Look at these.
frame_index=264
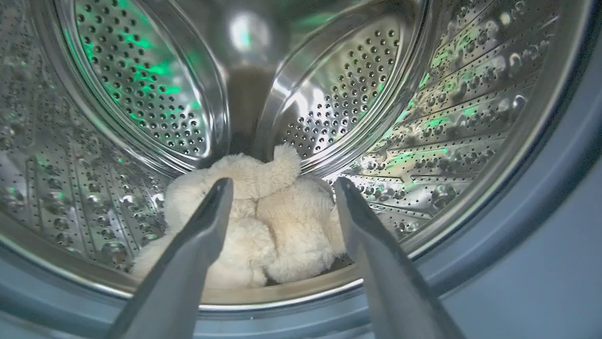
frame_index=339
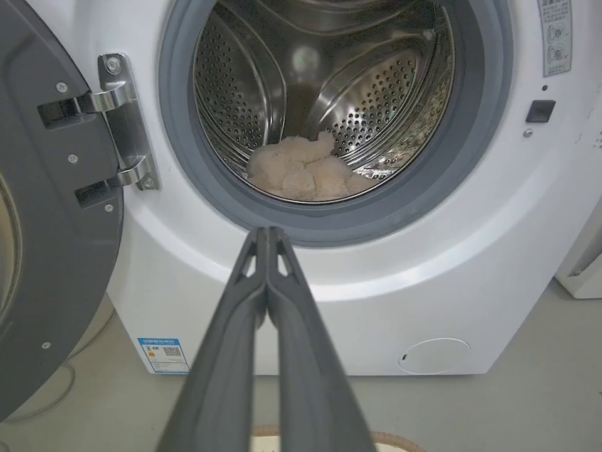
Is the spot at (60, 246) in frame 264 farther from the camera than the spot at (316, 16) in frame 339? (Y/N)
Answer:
N
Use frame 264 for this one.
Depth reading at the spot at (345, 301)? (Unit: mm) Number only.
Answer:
188
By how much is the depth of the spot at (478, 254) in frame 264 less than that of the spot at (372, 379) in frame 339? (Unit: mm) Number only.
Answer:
428
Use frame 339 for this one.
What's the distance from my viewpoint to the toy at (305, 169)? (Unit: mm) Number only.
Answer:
534
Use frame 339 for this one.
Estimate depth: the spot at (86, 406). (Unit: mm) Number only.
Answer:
520
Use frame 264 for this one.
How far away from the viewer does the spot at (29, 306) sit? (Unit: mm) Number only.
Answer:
120
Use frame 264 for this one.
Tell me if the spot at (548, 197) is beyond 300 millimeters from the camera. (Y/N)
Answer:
N
